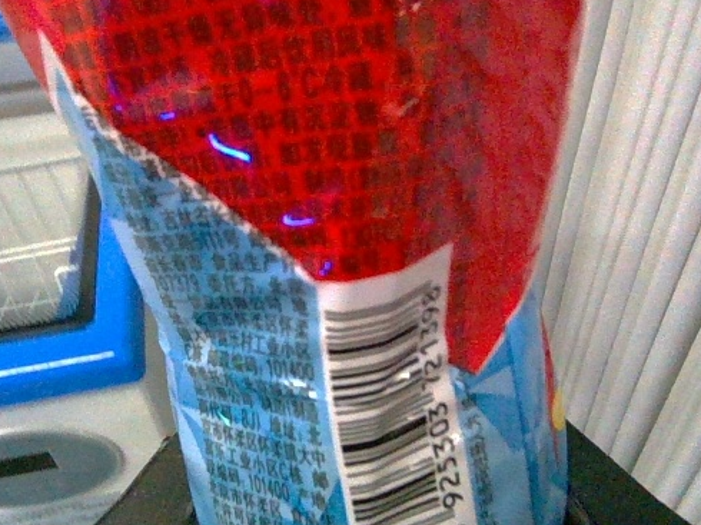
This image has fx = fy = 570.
From the lens, the point at column 499, row 465 is about 6.4 cm away.
As for the point at column 675, row 13 and the point at column 608, row 45, the farther away is the point at column 608, row 45.
The point at column 468, row 369 and the point at column 621, row 163 differ in depth, and the closer of them is the point at column 468, row 369.
In this image, the depth of the point at column 213, row 372 is roughly 6.3 cm.
